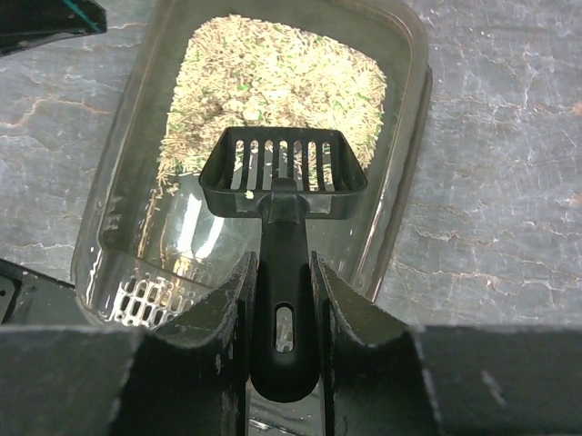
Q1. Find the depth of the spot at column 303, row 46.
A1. 0.366 m

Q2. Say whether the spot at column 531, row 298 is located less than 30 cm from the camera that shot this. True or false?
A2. false

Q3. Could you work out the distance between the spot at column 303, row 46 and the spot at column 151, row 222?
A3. 0.241 m

